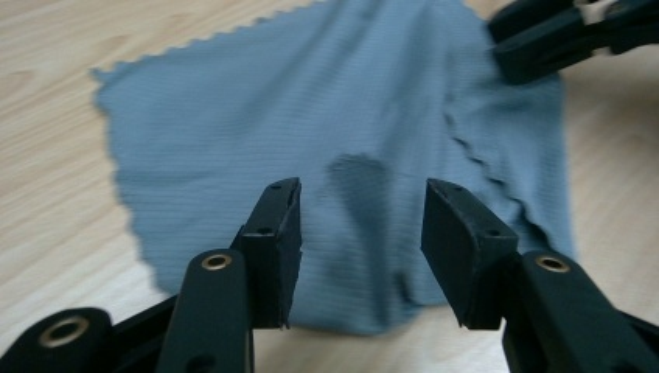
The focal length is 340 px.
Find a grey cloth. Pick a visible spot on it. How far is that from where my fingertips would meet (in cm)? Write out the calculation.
Where the fingertips would meet: pixel (358, 209), depth ≈ 11.4 cm
Grey cloth: pixel (348, 97), depth ≈ 18.0 cm
Ahead = object depth - fingertip depth = 18.0 - 11.4 = 6.6 cm
Right of the fingertips ≈ 0.1 cm
Down from the fingertips ≈ -5.5 cm
Distance = sqrt(ahead^2 + right^2 + down^2) = sqrt(6.6^2 + 0.1^2 + (-5.5)^2) = 8.6 cm
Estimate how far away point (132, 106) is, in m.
0.166
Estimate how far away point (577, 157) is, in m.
0.172
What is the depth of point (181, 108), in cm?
16.8
